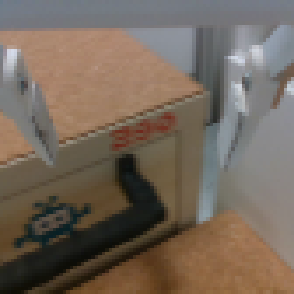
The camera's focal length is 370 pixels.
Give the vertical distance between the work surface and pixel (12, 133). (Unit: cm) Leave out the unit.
21.2
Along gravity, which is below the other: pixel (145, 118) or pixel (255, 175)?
pixel (255, 175)
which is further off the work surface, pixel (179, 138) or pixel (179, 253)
pixel (179, 138)
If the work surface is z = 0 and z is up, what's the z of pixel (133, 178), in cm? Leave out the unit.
16.0
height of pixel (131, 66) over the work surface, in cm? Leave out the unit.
20.6
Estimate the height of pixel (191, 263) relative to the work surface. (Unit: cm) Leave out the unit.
0.0
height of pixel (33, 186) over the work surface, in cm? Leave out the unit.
17.5
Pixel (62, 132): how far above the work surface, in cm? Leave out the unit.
21.3
